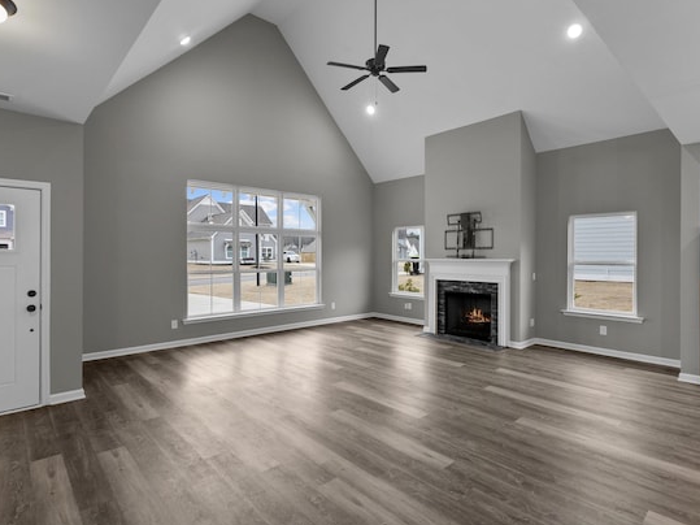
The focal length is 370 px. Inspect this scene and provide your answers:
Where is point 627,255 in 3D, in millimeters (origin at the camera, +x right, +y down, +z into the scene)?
(3954, -103, 5217)

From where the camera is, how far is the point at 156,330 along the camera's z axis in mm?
5607

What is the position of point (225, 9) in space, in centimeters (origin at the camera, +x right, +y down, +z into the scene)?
(-159, -323, 476)

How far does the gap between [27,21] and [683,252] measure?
6.06 m

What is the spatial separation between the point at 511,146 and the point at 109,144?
5.79 metres

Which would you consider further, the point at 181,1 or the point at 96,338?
the point at 96,338

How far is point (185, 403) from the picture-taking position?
143 inches

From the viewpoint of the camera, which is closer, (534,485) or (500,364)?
(534,485)

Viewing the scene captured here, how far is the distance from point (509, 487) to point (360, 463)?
0.96 meters

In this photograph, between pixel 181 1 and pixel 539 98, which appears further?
pixel 539 98

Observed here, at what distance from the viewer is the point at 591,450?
271 centimetres

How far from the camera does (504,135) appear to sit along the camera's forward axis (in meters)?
5.72

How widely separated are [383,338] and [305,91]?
4901 mm

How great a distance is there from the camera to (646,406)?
3501 mm

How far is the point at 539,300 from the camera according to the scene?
6.01 metres

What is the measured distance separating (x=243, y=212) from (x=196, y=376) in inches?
123

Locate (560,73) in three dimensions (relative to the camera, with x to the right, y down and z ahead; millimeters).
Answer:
(2763, -2478, 4810)

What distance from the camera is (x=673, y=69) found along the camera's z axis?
9.34 feet

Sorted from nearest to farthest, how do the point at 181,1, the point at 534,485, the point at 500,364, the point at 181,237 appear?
the point at 534,485 < the point at 181,1 < the point at 500,364 < the point at 181,237

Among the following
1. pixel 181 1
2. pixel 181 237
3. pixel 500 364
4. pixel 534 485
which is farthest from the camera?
pixel 181 237

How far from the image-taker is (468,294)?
6337 millimetres

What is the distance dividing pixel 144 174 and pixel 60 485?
425 centimetres

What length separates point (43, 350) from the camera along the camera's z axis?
3.59m
